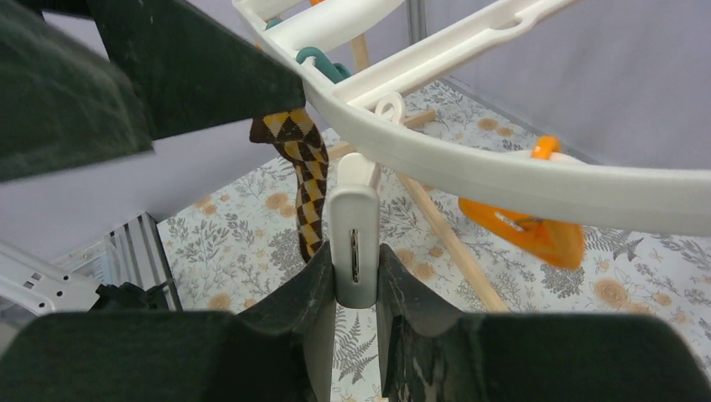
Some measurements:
the surface at (162, 78) to the white peg at (354, 243) depth separation: 2.6 cm
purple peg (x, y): Purple peg not visible
front-most of the surface at (289, 193), the surface at (64, 282): The surface at (64, 282)
measured depth of the surface at (259, 178): 75.9 cm
